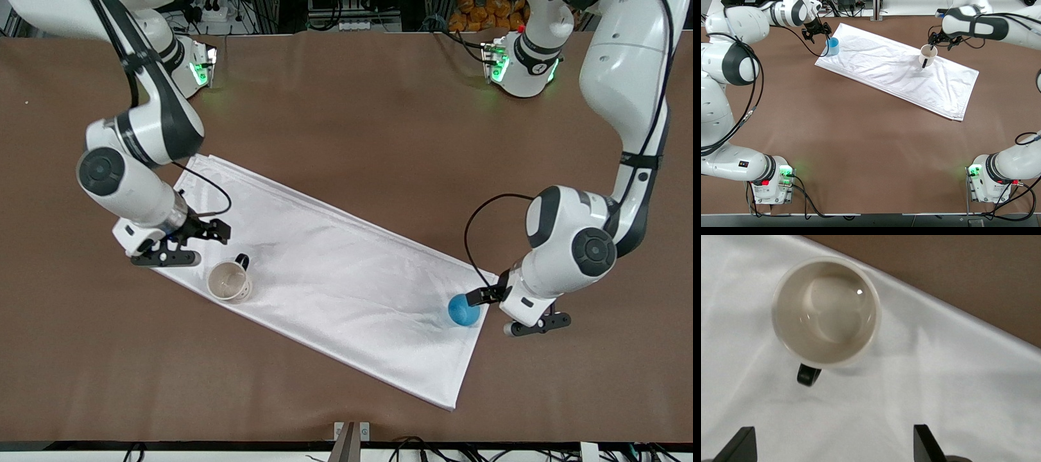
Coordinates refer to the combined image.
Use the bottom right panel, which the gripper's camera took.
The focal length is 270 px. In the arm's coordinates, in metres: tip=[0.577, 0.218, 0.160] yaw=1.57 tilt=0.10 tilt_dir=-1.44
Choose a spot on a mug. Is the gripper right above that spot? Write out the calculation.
Mug: at (826, 311)
Spot straight below the gripper: (856, 364)
Offset right in the picture ≈ -0.035 m
Offset up in the picture ≈ 0.063 m
Picture right, in the arm's axes = (cos(yaw), sin(yaw)) = (cos(1.57), sin(1.57)) = (0.001, 1.000)
Picture up, in the arm's axes = (-sin(yaw), cos(yaw)) = (-1.000, 0.001)
Move = offset right × picture right + offset up × picture up = -0.035 × (0.001, 1.000) + 0.063 × (-1.000, 0.001) = (-0.063, -0.035) m
New position = tip + move = (0.577, 0.218) + (-0.063, -0.035) = (0.514, 0.183) m
Distance to move = √((-0.063)² + (-0.035)²) = 0.072 m
Lined up (within 0.02 m)? 0.072 ≥ 0.02, so no
